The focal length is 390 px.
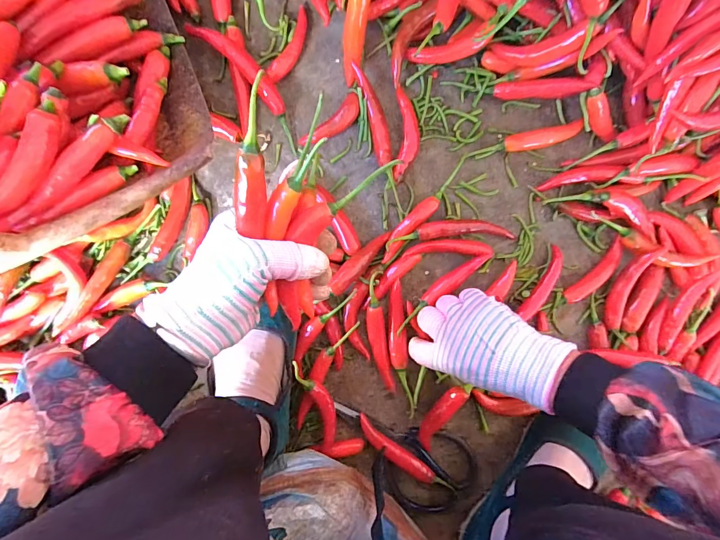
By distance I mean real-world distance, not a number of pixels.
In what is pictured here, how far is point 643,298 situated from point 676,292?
0.041m

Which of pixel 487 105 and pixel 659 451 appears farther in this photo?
pixel 487 105

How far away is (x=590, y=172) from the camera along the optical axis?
1.342 ft

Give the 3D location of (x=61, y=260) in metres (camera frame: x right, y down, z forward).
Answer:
(-0.296, -0.009, 0.383)

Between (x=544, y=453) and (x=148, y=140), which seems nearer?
(x=148, y=140)

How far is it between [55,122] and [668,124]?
0.508m

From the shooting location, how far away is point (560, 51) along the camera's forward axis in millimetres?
357

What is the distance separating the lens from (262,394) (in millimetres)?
371

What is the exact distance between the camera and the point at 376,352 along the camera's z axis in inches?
16.55

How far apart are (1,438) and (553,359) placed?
34.8 cm

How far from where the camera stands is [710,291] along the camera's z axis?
0.413m

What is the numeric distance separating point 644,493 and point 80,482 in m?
0.346

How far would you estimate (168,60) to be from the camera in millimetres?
352

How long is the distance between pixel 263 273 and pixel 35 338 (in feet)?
1.152

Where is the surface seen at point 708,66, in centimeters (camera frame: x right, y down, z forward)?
(28.4, -16.5, 31.5)

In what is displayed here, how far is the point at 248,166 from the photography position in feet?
0.782

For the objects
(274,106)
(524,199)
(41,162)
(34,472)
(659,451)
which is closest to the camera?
(34,472)

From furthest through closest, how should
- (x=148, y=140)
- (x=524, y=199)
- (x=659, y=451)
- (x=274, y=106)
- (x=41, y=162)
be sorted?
(x=524, y=199) > (x=274, y=106) > (x=148, y=140) > (x=41, y=162) > (x=659, y=451)

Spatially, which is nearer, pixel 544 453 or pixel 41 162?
pixel 41 162

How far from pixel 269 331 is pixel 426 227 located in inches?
7.55

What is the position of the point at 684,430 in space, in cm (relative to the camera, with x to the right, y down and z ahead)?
(20.1, 9.9, 23.9)

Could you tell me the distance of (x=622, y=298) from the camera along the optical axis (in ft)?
1.378

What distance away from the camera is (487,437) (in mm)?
447
